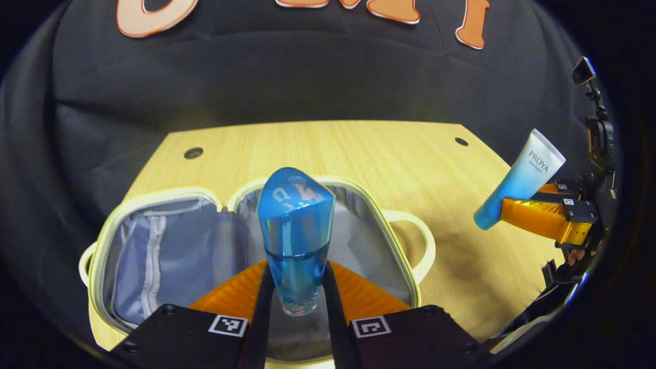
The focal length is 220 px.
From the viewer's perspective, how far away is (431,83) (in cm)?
57.3

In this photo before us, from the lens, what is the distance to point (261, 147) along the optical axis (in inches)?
21.81

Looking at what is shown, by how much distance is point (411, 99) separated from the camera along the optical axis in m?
0.635

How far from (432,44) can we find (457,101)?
0.279 meters

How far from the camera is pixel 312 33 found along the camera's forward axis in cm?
38.3

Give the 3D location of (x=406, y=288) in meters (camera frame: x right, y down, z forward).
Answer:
(0.100, 0.143, 0.218)

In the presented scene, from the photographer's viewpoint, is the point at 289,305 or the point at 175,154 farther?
the point at 175,154

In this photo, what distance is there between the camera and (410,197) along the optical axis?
447 mm

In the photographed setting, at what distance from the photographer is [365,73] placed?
0.518 metres

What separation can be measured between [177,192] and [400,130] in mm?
688

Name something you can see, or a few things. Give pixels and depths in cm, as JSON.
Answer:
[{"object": "table", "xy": [340, 148], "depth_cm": 57.5}, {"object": "blue bottle", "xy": [295, 227], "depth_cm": 8.6}, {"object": "suitcase", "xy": [168, 254], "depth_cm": 23.4}]

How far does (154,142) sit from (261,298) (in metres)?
0.722

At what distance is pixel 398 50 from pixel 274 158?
49.7 centimetres

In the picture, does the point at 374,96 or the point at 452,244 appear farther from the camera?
the point at 374,96

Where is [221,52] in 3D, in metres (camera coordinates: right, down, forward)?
(-0.243, -0.356, 0.362)

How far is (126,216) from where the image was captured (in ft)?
0.842

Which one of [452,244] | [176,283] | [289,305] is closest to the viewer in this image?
[289,305]

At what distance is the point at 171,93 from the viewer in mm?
407
